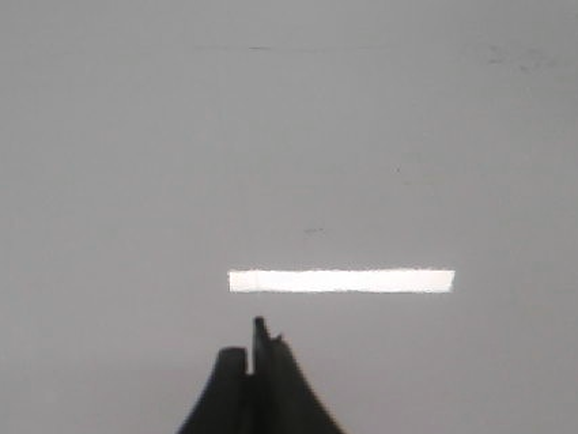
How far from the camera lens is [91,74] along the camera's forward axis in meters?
0.350

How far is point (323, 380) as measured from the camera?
0.327 metres

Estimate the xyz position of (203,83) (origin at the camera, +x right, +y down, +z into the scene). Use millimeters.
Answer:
(-45, -70, 350)

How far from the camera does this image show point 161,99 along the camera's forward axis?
34.8 cm

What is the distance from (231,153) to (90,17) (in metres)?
0.108

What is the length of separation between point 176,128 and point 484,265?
170 mm

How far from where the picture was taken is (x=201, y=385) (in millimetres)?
326

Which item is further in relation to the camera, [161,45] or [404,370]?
[161,45]

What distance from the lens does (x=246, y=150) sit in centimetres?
34.4

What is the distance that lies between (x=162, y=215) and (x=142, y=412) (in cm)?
9.7

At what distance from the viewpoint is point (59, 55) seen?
0.352 metres

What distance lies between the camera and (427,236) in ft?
1.110

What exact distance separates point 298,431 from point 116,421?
0.864 feet

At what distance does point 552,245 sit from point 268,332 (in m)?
0.145

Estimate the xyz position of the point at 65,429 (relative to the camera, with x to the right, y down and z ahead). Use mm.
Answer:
(-108, 103, 322)

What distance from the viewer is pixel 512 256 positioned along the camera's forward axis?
13.26 inches

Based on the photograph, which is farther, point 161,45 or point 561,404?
point 161,45

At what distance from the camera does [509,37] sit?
35.4 cm

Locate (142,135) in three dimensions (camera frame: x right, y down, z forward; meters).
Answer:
(-0.077, -0.043, 0.345)

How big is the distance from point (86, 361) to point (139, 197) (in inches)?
3.36
